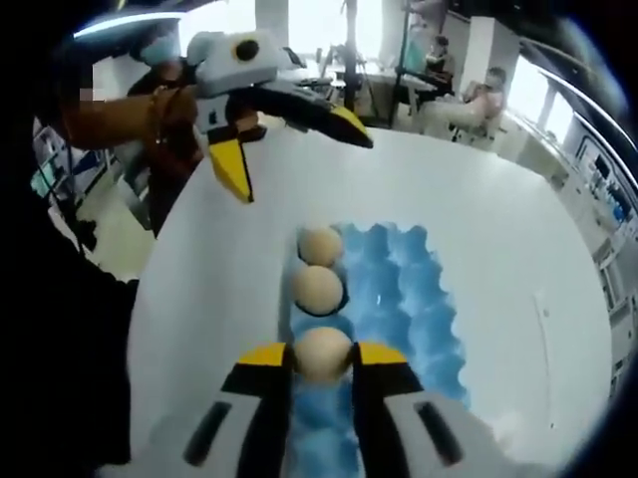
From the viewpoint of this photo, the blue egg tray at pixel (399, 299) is 16.4 cm away.
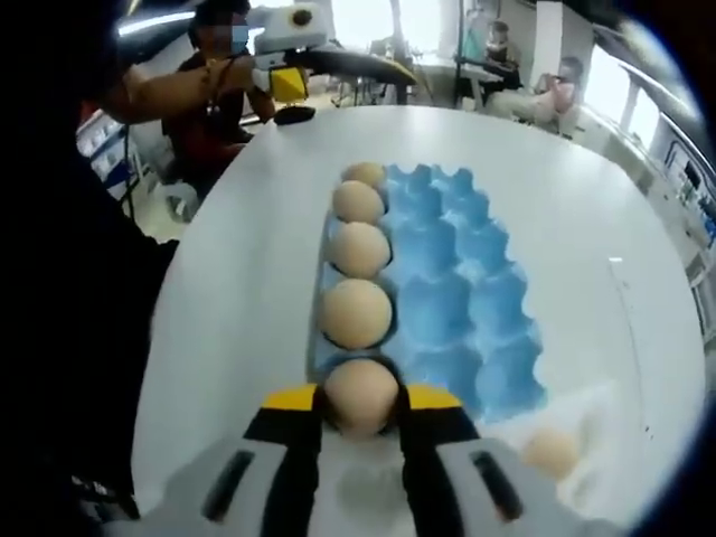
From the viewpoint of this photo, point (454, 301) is 14.3 cm away.
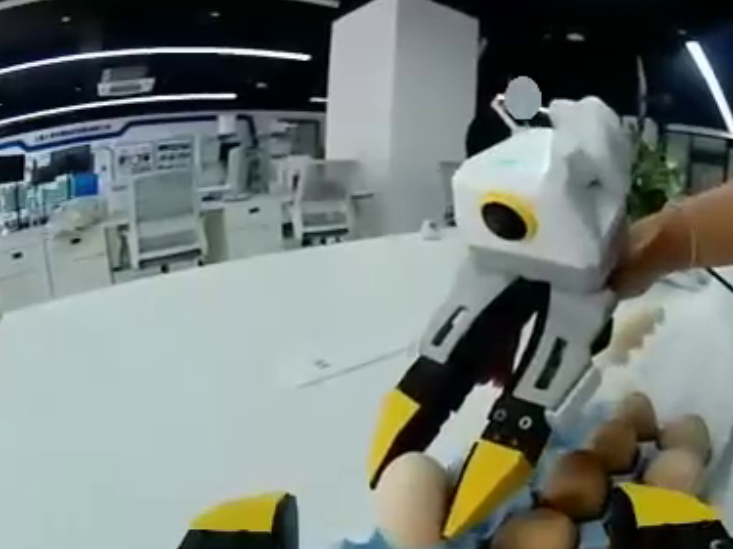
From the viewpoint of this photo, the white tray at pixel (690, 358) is 37.3 cm away.
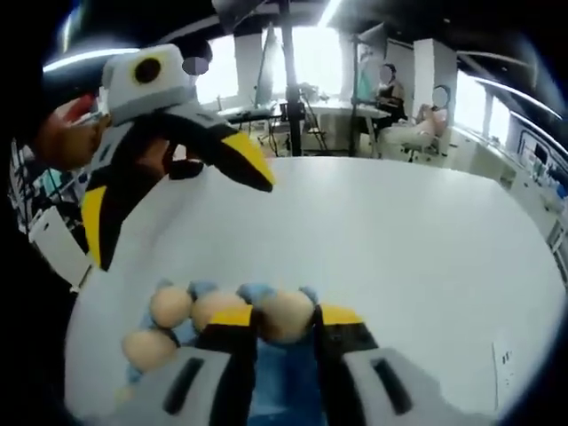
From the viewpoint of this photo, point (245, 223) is 25.1 cm away.
